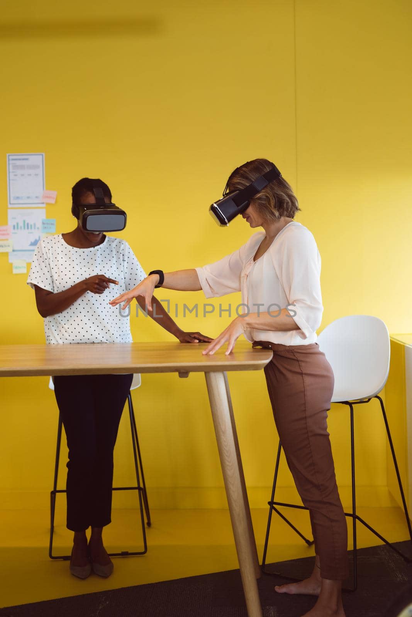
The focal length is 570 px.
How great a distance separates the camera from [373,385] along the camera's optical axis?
2416mm

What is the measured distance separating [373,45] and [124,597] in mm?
2892

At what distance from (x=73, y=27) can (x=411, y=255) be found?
7.22 feet

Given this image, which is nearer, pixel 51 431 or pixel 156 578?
pixel 156 578

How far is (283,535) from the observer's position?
2.71 meters

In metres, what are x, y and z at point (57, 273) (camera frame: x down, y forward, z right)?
(-0.14, 2.33, -0.61)

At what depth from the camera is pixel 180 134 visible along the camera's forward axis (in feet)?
10.2

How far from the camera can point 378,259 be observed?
3.07 metres

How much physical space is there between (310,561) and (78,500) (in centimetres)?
102

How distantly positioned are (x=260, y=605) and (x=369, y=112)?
2.44 metres

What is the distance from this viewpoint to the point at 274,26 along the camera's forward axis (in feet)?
9.95

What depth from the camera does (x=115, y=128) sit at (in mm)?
3100

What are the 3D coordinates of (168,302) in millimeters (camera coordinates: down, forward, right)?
(-35, 3145, -209)

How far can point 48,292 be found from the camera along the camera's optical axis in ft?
7.62

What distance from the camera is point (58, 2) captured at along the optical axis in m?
3.09

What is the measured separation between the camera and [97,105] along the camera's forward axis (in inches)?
122

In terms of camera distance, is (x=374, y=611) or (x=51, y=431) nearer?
(x=374, y=611)

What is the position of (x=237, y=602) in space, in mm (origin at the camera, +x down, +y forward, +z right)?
(1077, 2080, 114)

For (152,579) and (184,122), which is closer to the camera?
(152,579)

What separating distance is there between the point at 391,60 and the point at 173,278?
5.84 feet

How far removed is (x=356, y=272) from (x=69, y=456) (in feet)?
5.81
